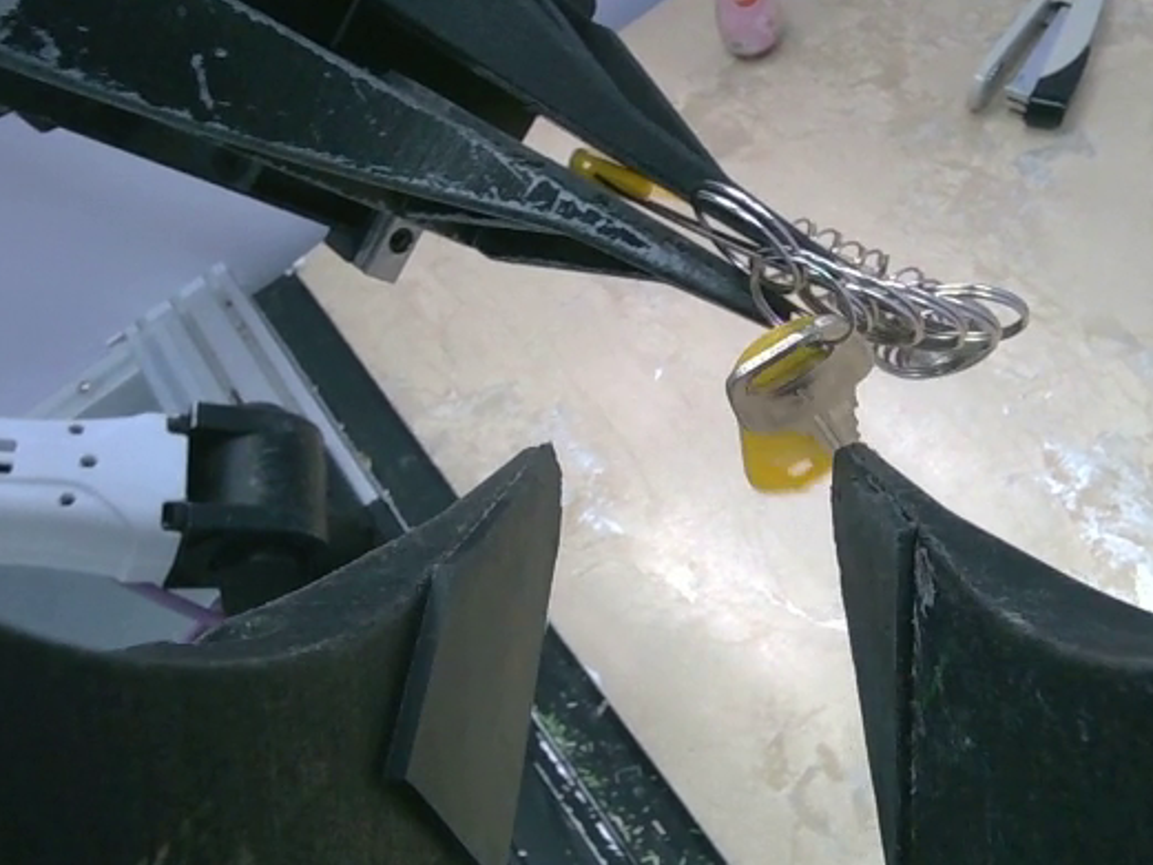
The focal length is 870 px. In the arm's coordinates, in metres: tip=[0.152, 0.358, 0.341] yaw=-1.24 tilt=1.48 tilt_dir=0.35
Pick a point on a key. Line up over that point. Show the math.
Key: pixel (784, 410)
Going straight down, the gripper lands at: (818, 768)
Gap right in the image ~ 0.019 m, after correcting for the viewing angle (in raw pixels, the point is left of the landing spot)
Gap up in the image ~ 0.005 m
Image right, in the arm's axes = (cos(yaw), sin(yaw)) = (cos(-1.24), sin(-1.24)) = (0.325, -0.946)
Image up, in the arm's axes = (-sin(yaw), cos(yaw)) = (0.946, 0.325)
Move = gap right * image right + gap up * image up = 0.019 * (0.325, -0.946) + 0.005 * (0.946, 0.325) = (0.011, -0.016) m
Target = tip + move = (0.152, 0.358) + (0.011, -0.016) = (0.163, 0.342) m
Length of the move = sqrt(0.011**2 + (-0.016)**2) = 0.019 m
Already lined up (within 0.02 m)? 0.019 < 0.02, so yes
